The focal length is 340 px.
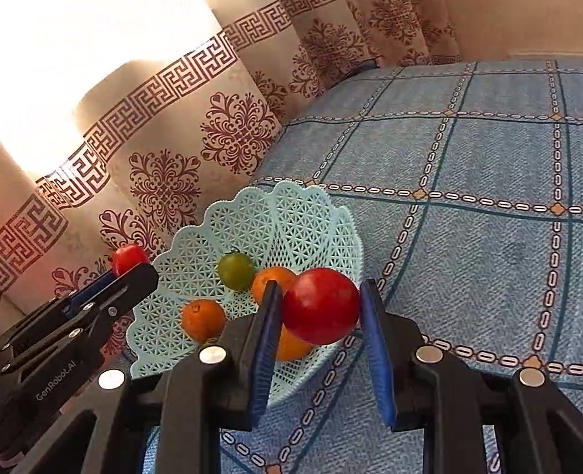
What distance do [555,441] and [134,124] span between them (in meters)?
0.508

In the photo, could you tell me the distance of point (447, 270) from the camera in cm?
23.6

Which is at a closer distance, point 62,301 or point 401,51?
point 62,301

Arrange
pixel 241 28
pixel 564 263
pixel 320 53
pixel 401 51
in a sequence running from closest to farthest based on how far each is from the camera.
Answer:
pixel 564 263
pixel 241 28
pixel 320 53
pixel 401 51

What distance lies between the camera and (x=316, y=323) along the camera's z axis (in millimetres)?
116

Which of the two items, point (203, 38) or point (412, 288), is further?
point (203, 38)

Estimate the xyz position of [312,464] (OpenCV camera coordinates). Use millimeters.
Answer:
(10, 150, 189)

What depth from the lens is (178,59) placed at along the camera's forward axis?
390 millimetres

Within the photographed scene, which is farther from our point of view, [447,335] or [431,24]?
[431,24]

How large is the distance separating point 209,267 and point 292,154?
187mm

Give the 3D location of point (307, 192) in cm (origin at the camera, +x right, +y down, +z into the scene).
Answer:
(1.4, -3.8, 29.1)

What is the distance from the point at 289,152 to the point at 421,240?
0.235 meters

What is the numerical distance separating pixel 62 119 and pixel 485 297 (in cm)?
40.6

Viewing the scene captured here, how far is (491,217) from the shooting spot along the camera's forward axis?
9.59 inches

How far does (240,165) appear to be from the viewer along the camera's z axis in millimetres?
501

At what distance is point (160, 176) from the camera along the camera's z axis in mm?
472

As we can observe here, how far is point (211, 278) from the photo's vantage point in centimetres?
33.7

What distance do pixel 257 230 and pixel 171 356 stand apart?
0.478 ft

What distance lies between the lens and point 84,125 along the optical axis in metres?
0.358

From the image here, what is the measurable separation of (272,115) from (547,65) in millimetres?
423

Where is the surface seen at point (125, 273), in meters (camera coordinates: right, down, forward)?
(-0.095, 0.022, 0.179)

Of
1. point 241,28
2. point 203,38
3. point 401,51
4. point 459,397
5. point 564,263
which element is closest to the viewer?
point 459,397

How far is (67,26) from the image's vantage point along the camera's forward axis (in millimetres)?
312
